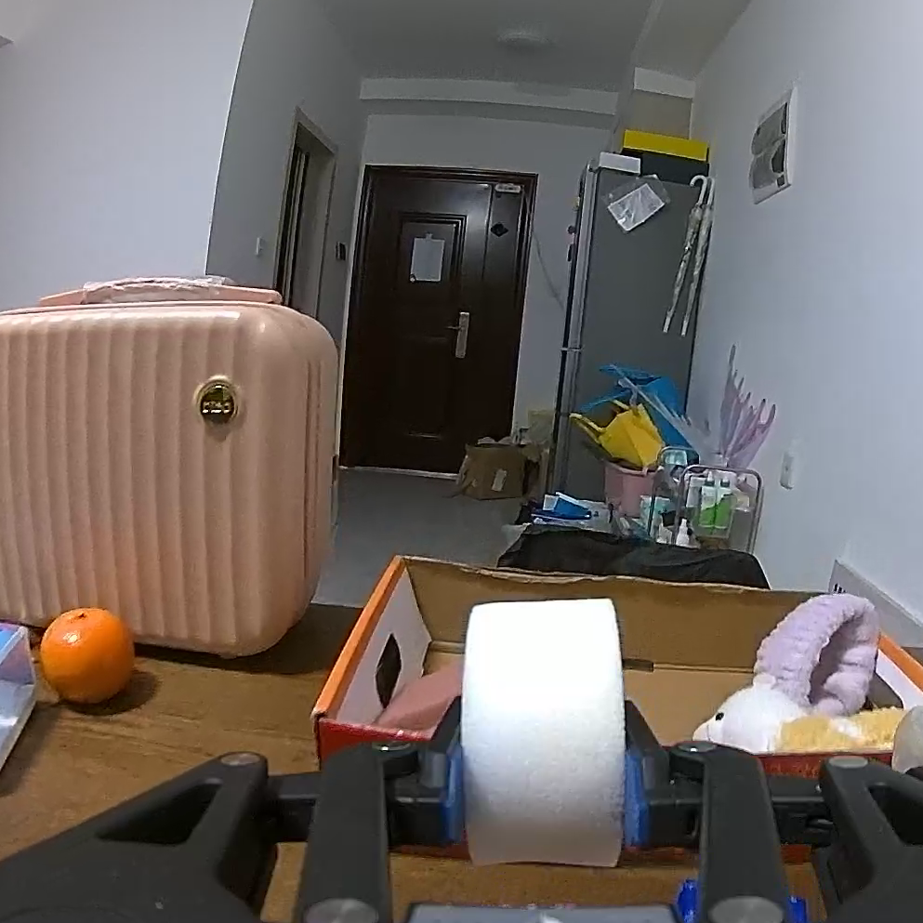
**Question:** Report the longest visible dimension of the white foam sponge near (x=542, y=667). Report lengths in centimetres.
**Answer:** That's around 5.2 cm.

